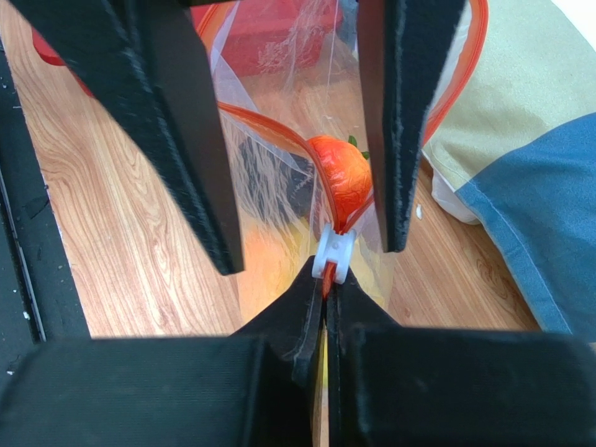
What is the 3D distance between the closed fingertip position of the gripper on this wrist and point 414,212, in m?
0.294

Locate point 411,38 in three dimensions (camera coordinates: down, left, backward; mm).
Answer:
(-33, -21, -71)

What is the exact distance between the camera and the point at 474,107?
13.39 inches

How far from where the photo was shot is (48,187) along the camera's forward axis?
397mm

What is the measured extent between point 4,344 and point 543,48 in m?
0.509

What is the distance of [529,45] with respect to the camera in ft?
1.066

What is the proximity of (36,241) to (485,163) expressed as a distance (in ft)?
1.332

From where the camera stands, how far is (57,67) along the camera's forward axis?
451 mm

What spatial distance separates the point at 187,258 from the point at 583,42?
396 mm

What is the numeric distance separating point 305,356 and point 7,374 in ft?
1.191

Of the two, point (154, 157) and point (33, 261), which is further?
point (33, 261)

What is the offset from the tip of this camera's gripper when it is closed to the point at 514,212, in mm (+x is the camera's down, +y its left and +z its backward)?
(-26, -176, -179)

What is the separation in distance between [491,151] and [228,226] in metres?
0.293

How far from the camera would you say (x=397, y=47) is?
72mm

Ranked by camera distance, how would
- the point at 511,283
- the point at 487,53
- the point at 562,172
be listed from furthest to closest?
the point at 511,283
the point at 487,53
the point at 562,172

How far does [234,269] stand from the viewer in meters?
0.107

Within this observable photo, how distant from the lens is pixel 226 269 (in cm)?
10.6

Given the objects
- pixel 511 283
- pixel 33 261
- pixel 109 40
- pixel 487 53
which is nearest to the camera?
pixel 109 40

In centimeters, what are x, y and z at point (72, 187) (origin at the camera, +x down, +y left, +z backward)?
(-3.5, 21.6, -39.8)

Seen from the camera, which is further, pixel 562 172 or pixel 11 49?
pixel 11 49

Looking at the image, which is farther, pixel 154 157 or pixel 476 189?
pixel 476 189

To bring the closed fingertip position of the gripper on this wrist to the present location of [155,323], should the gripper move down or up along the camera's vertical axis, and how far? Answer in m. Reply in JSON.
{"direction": "down", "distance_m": 0.070}

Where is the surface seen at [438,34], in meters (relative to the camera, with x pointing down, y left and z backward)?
(-0.034, -0.026, -0.071)

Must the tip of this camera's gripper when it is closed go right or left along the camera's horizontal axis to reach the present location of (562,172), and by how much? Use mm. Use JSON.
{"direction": "right", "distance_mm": 191}

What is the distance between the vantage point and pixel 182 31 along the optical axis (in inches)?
3.64

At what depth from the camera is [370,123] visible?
97 millimetres

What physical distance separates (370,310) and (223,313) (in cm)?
28.7
